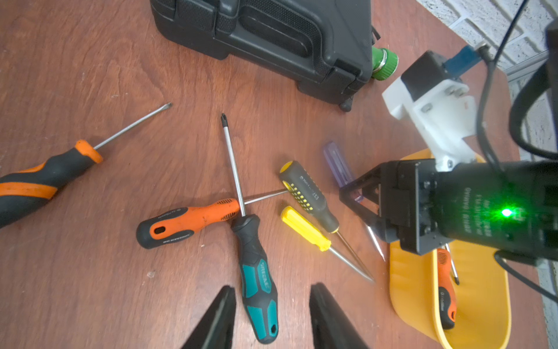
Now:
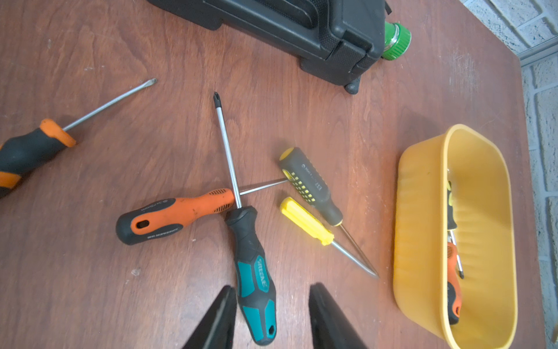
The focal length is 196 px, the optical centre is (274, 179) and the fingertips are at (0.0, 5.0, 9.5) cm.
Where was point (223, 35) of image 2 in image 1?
[229, 64]
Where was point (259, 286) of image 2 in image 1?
[262, 287]
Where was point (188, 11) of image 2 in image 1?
[200, 45]
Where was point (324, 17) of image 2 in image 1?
[317, 47]
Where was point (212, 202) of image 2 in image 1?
[220, 211]
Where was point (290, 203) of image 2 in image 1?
[289, 212]
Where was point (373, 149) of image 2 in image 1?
[367, 161]
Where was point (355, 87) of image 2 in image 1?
[348, 105]
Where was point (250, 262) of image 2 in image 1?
[253, 265]
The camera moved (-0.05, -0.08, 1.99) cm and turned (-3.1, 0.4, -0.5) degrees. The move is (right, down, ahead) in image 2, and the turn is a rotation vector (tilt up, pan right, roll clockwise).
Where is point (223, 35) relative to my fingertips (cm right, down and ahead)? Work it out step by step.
Same point in image 1: (229, 64)
Lens distortion: small, but non-square pixels can throw off triangulation
Estimated depth ≈ 20.0 cm
Right of the camera ≈ -5.2 cm
Down from the camera ≈ -13.8 cm
From the fingertips = (right, down, depth) - fingertips = (-5.2, -13.8, 20.0) - (0.0, 5.0, 9.5) = (-5.2, -18.8, 10.5) cm
Between the fingers? no
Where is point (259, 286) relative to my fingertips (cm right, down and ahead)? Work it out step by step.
Same point in image 1: (262, 287)
Lens distortion: small
With the camera's turn undone = (262, 287) rotated by (3.1, -0.4, 0.5) degrees = (260, 273)
Shift in y = 273 - 286 = -13 px
Pixels from centre = 273 - 179 = 94 px
Depth = (focal length · move down - pixels from centre · move ahead) / shift = (196 · (-0.08) - 94 · 1.99) / (-13) = (-15.68 - 187.06) / (-13) = -202.74 / (-13) = 15.6 cm
Right of the camera ≈ -1.2 cm
Down from the camera ≈ 7.9 cm
From the fingertips = (right, down, depth) - fingertips = (-1.2, 7.9, 15.6) - (0.0, 5.0, 9.5) = (-1.2, 2.9, 6.1) cm
Between the fingers? no
